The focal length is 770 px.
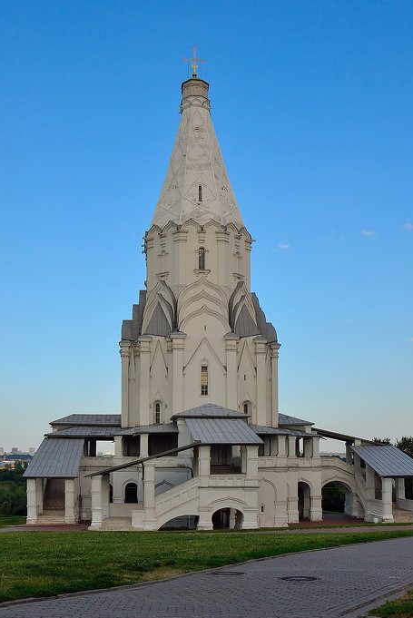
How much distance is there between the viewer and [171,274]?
160ft

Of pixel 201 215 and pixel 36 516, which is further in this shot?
pixel 201 215

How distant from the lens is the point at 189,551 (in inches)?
720

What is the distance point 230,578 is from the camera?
1413cm

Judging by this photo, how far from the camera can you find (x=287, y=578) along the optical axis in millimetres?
14078

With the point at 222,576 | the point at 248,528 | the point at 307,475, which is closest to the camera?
the point at 222,576

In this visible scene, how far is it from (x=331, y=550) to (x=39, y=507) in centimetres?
2520

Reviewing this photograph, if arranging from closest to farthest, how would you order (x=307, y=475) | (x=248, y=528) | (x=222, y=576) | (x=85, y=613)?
1. (x=85, y=613)
2. (x=222, y=576)
3. (x=248, y=528)
4. (x=307, y=475)

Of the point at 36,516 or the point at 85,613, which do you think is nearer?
the point at 85,613

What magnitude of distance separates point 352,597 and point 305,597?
0.73 meters

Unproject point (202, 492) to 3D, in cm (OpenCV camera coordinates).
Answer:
(-17, 871, 3632)

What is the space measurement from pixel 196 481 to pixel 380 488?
14.7 meters

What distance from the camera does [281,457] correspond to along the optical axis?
42861 millimetres

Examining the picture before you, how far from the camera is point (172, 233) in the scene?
4884 cm

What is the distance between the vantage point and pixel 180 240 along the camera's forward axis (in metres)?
48.3

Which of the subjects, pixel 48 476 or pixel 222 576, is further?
pixel 48 476

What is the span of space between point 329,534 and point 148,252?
28.7 metres

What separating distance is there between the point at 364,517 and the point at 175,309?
54.7 ft

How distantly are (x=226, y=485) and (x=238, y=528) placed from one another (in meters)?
2.08

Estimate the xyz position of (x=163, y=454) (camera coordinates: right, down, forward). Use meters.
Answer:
(-2.03, 6.91, 36.39)

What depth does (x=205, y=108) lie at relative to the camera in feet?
173

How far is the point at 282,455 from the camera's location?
42988 mm

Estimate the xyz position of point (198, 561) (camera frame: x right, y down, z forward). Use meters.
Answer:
(-0.17, 5.36, 16.22)
